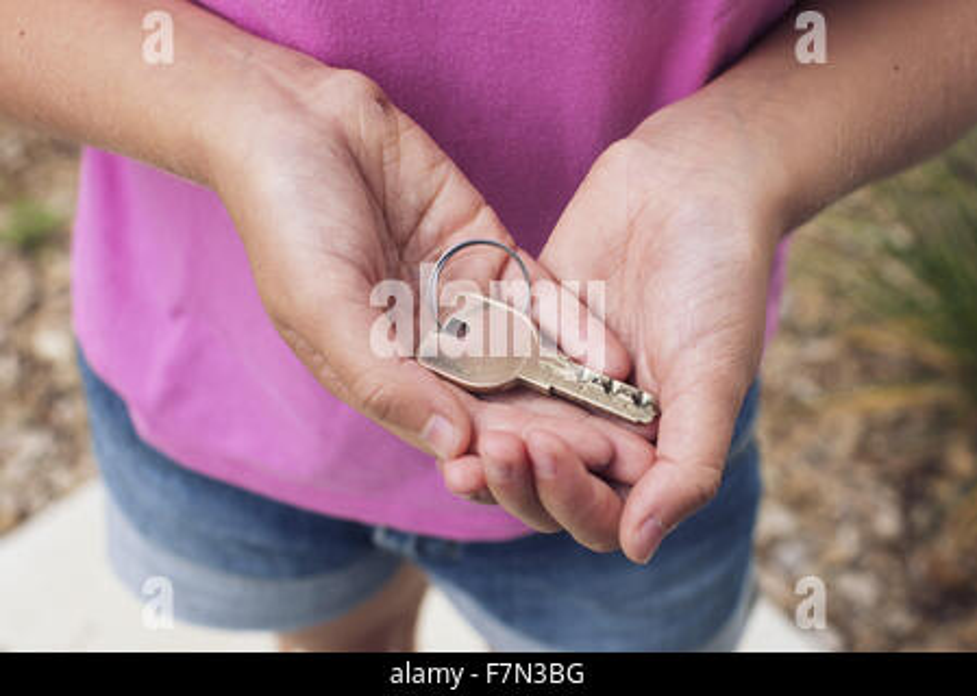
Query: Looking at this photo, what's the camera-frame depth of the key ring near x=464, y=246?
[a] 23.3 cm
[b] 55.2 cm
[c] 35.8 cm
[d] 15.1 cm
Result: c
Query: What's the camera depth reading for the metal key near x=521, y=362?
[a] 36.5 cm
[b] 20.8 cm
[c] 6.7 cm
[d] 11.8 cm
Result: a
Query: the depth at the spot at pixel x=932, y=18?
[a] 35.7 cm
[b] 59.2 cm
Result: a
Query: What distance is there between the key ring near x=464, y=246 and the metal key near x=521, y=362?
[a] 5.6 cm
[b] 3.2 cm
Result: b
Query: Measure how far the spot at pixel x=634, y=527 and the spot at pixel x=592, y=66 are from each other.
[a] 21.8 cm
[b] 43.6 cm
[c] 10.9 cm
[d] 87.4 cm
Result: c
